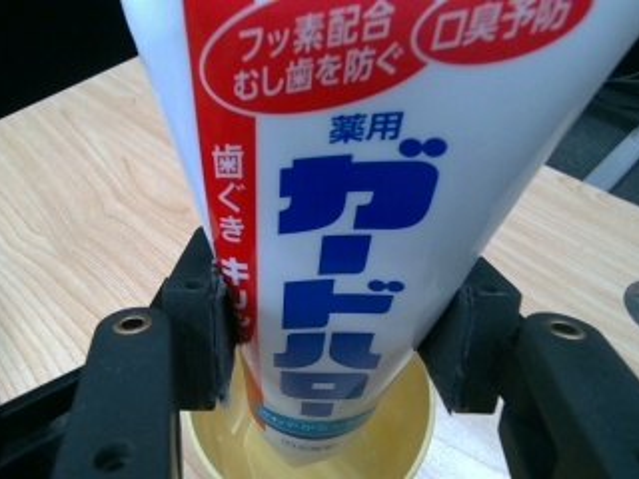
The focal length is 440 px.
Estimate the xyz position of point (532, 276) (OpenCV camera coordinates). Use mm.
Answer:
(143, 25, 304)

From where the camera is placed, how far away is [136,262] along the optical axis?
0.306 meters

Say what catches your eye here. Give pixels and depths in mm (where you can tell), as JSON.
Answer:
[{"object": "white toothpaste tube", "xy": [364, 200], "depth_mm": 59}, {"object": "yellow mug", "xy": [392, 444]}]

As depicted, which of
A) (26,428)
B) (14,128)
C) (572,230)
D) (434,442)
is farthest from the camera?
(14,128)

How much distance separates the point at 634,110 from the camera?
5.336 ft

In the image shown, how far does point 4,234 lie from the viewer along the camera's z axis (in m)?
0.323

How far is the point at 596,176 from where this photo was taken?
4.558ft

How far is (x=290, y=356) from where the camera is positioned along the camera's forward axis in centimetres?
8.7

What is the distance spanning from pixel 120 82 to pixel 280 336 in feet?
1.576

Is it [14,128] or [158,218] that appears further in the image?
[14,128]

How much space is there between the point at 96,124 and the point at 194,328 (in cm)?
41.5

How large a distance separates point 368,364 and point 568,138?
170.3cm

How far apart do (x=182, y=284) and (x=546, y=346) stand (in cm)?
5.9

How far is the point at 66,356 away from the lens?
25.9 centimetres

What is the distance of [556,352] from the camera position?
0.219ft

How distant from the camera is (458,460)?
22.8 cm

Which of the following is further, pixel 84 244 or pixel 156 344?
pixel 84 244

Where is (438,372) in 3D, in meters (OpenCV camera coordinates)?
(0.024, 0.027, 0.090)
